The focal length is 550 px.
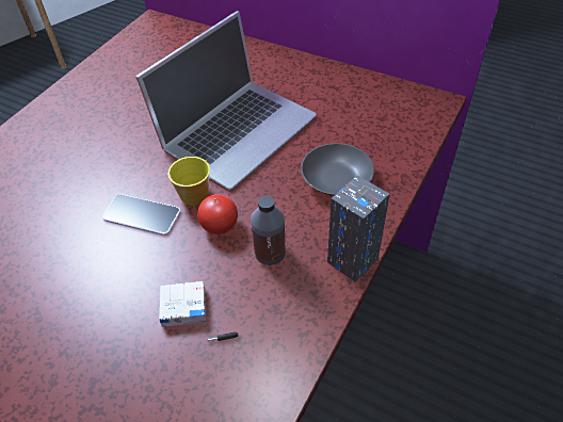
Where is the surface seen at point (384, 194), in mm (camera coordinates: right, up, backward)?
(177, 28, -958)

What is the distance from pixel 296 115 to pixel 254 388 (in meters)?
0.70

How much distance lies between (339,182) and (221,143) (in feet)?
0.99

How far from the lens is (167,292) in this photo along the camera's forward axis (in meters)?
1.04

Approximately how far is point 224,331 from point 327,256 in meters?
0.25

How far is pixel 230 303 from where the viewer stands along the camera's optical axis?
1.05m

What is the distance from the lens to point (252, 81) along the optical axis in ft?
4.81

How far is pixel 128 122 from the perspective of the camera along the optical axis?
140.1cm

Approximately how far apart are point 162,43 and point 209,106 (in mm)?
385

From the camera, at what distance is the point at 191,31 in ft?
5.46

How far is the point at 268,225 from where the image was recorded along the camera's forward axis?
1017 mm

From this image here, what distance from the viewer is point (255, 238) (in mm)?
1054

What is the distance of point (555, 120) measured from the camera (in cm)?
234.3

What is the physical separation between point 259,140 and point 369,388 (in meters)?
0.81

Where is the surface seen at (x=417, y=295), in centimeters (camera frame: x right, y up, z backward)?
(44.1, -27.6, -181.5)

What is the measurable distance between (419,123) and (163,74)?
2.038ft

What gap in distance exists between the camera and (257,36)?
1.62 meters

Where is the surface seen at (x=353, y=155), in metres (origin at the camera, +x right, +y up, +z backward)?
(0.164, 0.127, -1.268)
